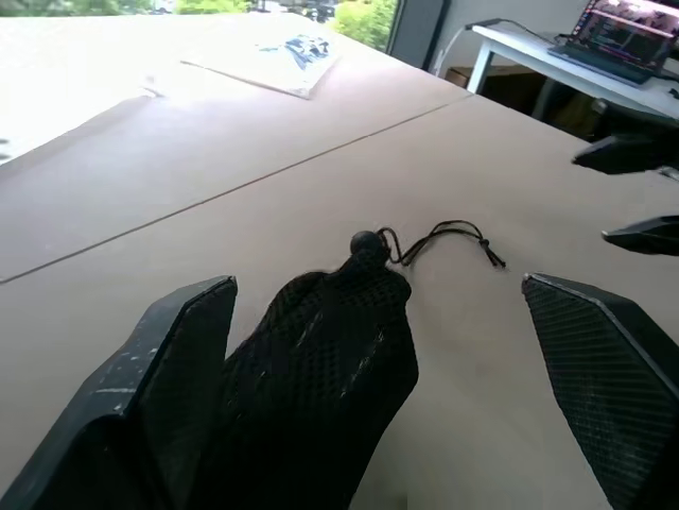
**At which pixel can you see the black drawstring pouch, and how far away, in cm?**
(x=317, y=360), 11 cm

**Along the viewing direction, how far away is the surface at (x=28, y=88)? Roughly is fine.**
Approx. 34 cm

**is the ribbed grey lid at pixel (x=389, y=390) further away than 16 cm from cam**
No ribbed grey lid in view

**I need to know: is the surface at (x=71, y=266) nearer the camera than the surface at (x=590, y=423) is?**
No

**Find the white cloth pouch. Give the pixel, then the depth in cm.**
Not found

